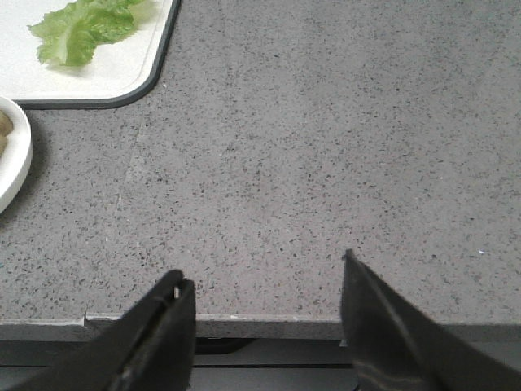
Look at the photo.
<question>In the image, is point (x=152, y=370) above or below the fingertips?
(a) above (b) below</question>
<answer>(b)</answer>
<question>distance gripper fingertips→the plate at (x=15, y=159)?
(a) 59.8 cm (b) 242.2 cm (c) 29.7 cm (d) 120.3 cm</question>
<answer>(c)</answer>
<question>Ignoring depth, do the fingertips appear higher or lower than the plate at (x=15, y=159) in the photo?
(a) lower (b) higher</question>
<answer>(a)</answer>
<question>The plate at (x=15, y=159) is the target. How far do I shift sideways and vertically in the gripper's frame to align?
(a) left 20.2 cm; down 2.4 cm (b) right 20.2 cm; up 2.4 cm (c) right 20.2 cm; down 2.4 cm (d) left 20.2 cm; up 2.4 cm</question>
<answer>(a)</answer>
